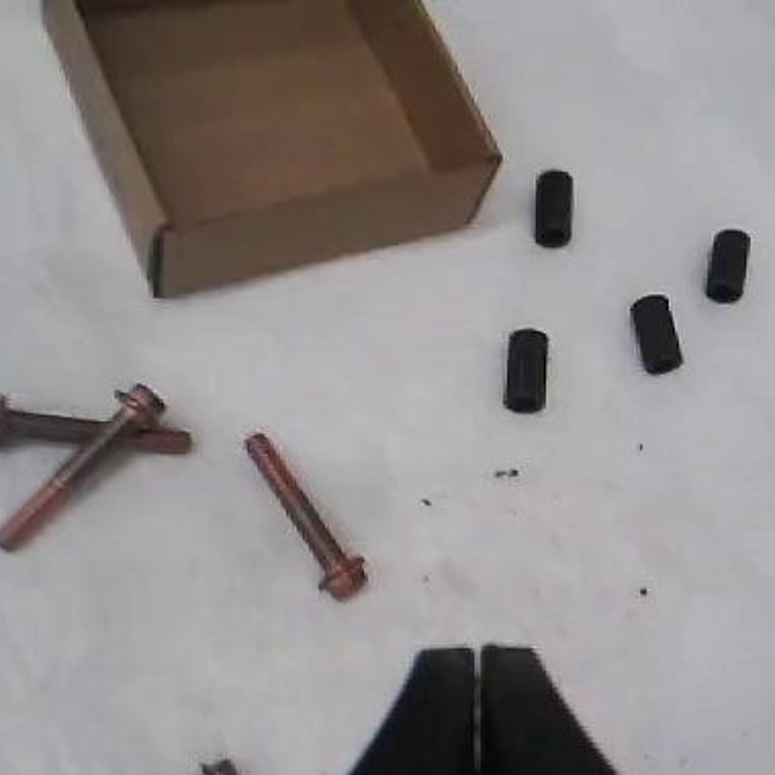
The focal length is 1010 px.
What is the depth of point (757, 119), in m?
0.53
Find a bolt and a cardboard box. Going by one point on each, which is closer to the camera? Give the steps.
Bolt: at (344, 571), depth ≈ 35.5 cm
Cardboard box: at (270, 133), depth ≈ 42.9 cm
Compare the depths: 35.5 < 42.9
Closer to the camera: bolt
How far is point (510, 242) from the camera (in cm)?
45.0
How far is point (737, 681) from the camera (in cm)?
40.5
